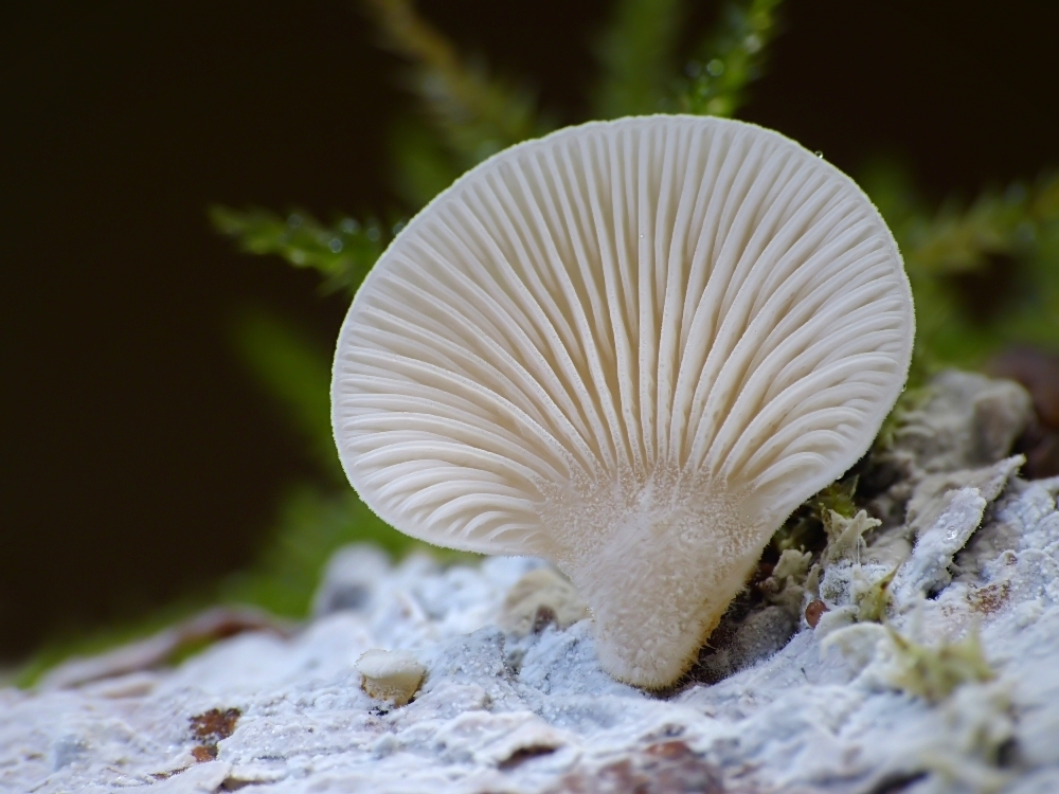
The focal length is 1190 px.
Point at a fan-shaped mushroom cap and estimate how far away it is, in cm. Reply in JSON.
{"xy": [625, 365], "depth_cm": 4.0}
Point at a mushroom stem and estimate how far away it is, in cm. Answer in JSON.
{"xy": [658, 572], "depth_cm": 3.9}
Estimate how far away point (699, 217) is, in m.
0.040
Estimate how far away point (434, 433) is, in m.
0.042
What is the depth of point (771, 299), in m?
0.040
